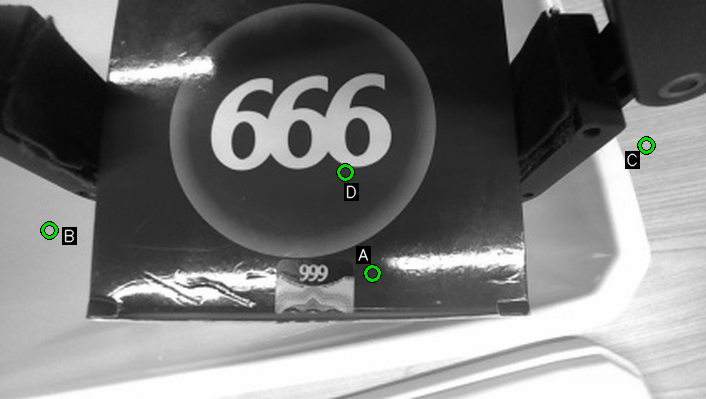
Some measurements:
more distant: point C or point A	Point C
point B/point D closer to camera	Point D
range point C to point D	0.241 m
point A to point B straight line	0.289 m
